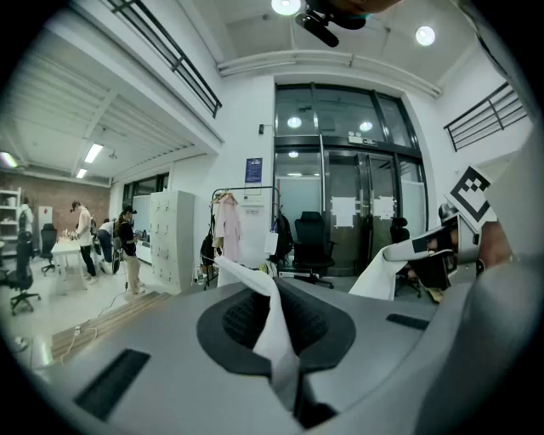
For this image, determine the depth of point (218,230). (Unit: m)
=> The estimated depth of point (218,230) from the camera is 1.53 meters.
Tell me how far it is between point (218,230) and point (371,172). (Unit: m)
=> In the real scene, point (218,230) and point (371,172) are separated by 2.92 meters, point to point.
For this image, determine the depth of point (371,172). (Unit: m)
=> The z-distance from the camera to point (371,172) is 2.10 meters.
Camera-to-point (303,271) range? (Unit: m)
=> Looking through the camera, point (303,271) is about 2.22 meters away.
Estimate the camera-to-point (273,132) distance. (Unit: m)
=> Measured from the camera, point (273,132) is 2.19 meters away.
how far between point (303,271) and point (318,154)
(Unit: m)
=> The direct distance between point (303,271) and point (318,154) works out to 2.30 meters.
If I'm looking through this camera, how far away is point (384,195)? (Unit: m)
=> Point (384,195) lies at roughly 2.05 meters from the camera.
